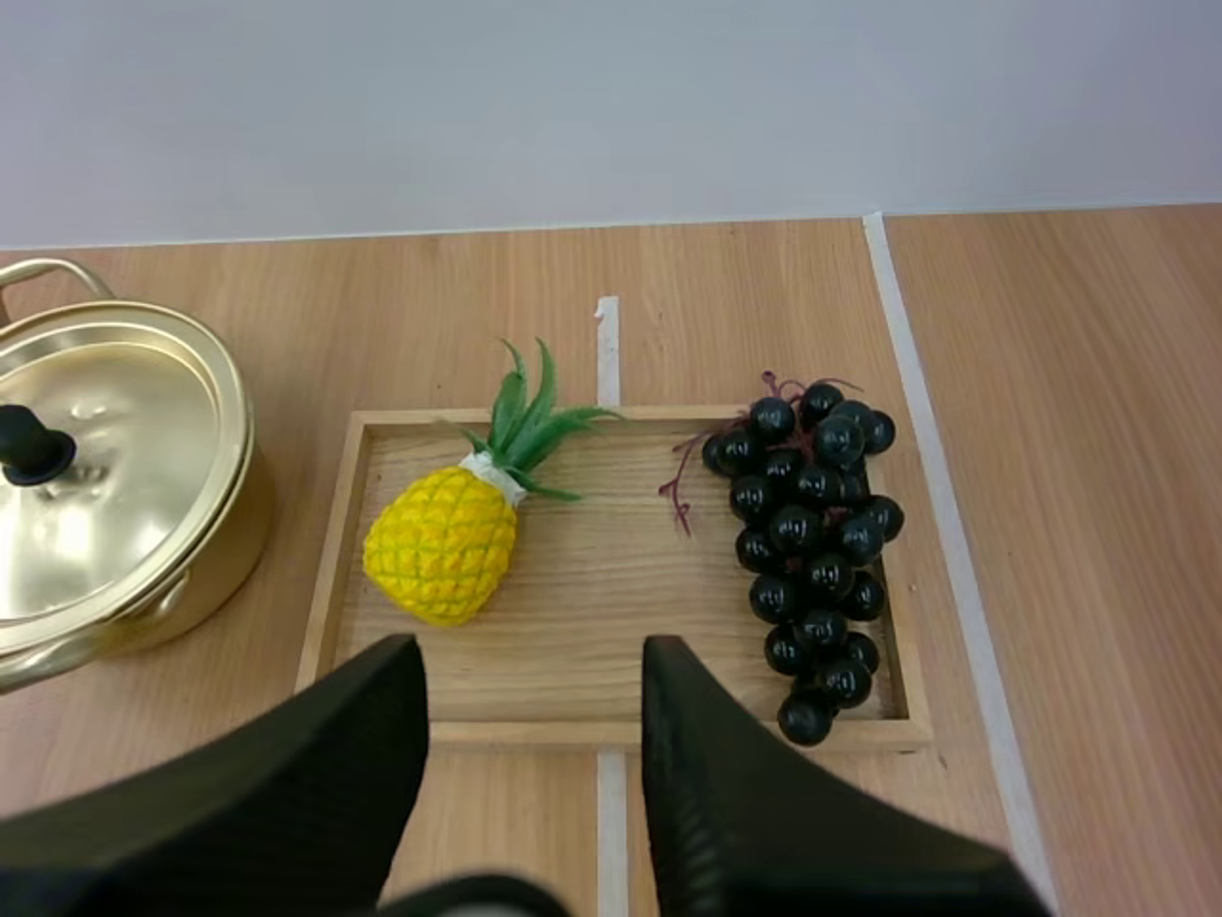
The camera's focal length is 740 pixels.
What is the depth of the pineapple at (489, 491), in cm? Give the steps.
True size ≈ 10.6 cm
Edge pixels: (405, 607), (553, 405)
Size in the image = √((553 - 405)² + (607 - 405)²) = 250 px
Depth = focal length · true size / size in the image = 740 · 10.6 / 250 = 31.4 cm
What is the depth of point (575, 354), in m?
0.416
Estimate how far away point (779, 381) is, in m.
0.401
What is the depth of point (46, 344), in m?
0.344
